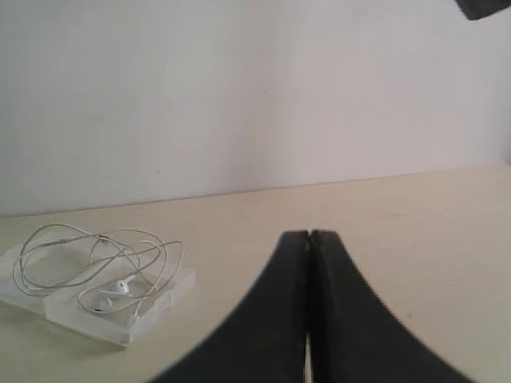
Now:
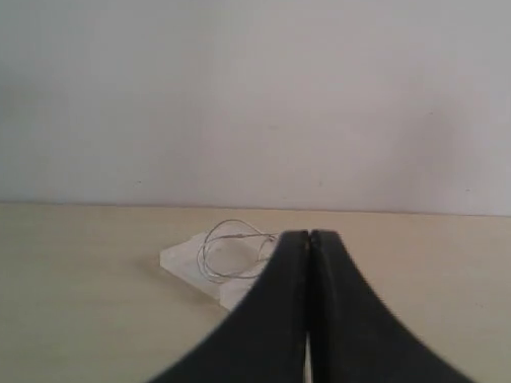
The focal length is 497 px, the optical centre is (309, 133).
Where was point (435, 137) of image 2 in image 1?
[267, 114]
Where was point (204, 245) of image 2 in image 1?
[20, 258]
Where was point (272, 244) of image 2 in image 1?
[104, 244]
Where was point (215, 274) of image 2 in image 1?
[37, 287]
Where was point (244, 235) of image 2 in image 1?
[71, 239]
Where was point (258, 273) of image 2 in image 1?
[89, 277]
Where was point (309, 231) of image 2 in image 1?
on the gripper
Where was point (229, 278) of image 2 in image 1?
[55, 288]
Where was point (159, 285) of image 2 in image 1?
out of view
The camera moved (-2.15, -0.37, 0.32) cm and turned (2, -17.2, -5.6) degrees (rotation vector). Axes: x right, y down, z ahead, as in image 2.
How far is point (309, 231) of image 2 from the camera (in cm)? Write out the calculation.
In image 1: it moves with the camera, so can't triangulate
Depth ~ 68.2 cm
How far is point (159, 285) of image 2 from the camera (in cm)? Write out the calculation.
In image 1: out of view, so can't triangulate
Depth ~ 52.5 cm
